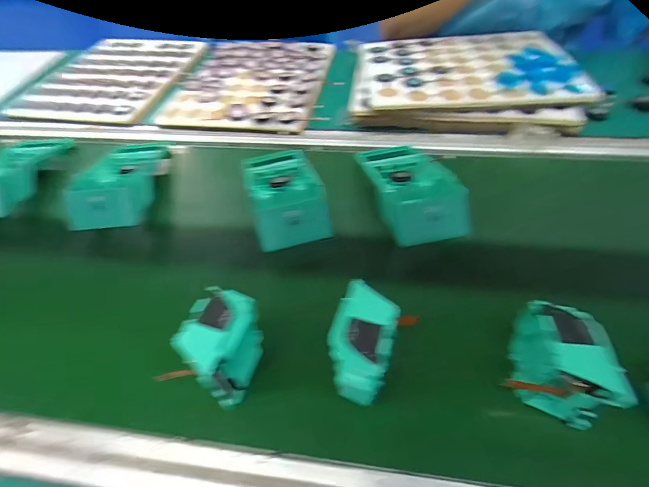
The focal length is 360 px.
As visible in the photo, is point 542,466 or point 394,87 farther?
point 394,87

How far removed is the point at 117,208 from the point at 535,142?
0.553 meters

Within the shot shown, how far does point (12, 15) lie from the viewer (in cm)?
108.8

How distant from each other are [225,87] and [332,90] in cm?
19.0

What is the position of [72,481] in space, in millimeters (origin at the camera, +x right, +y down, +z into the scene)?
(-200, 188, 286)

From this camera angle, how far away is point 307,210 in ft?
1.355

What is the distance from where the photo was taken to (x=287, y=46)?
748mm

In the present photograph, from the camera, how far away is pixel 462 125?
527 millimetres

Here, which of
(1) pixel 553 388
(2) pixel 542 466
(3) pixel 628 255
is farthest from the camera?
(3) pixel 628 255

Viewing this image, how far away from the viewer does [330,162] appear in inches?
20.26

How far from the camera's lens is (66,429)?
0.314 m

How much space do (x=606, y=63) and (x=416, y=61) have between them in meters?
0.379

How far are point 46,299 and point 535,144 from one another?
69.8 cm

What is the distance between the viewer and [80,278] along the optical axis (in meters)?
0.508

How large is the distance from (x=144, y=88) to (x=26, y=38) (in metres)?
0.840

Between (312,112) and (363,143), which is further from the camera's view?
(312,112)

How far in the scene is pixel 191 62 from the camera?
0.719 m

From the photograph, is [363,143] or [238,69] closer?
[363,143]

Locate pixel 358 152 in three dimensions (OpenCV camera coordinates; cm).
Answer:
(4.8, -12.7, 51.2)

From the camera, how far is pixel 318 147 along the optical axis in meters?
0.527

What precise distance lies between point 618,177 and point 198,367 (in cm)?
85.8

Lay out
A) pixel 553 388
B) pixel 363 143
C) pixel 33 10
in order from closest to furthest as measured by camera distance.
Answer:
pixel 553 388 → pixel 363 143 → pixel 33 10

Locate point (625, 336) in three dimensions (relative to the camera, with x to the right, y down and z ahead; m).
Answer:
(0.584, 0.181, 0.708)
